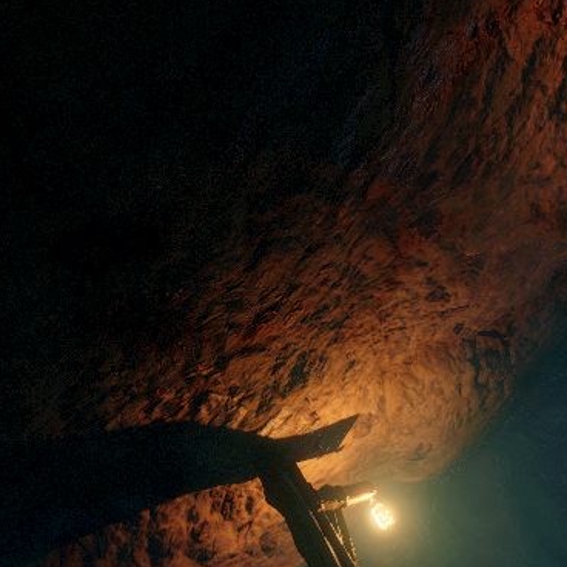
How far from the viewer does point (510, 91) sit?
486cm

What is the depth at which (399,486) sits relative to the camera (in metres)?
9.54

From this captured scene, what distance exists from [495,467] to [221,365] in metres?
10.6

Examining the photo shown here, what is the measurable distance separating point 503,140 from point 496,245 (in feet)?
5.06

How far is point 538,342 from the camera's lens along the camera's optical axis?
27.8 feet

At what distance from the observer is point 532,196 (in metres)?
6.02

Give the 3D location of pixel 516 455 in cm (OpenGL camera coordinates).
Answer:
(627, -469, -1342)

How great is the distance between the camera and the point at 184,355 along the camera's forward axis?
4.06 m

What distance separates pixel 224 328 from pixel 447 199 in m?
2.88

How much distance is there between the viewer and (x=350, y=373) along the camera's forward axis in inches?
250

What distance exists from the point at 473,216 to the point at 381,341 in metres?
1.91

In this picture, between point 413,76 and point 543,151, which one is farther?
point 543,151

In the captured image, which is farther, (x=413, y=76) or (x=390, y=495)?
(x=390, y=495)

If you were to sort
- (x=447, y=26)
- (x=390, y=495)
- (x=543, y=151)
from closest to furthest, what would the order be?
(x=447, y=26), (x=543, y=151), (x=390, y=495)

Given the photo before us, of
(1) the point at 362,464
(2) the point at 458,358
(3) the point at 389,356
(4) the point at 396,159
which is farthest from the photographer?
(1) the point at 362,464

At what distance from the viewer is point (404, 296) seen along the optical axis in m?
6.15

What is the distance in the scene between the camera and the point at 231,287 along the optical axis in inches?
150

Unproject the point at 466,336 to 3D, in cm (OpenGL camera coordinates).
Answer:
(284, -86, -785)

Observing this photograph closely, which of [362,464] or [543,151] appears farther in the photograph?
[362,464]

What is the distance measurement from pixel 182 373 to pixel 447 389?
525 cm

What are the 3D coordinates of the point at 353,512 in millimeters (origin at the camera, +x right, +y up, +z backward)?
(1237, -4112, -8656)

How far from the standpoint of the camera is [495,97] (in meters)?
4.82

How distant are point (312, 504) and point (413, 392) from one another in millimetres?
2978
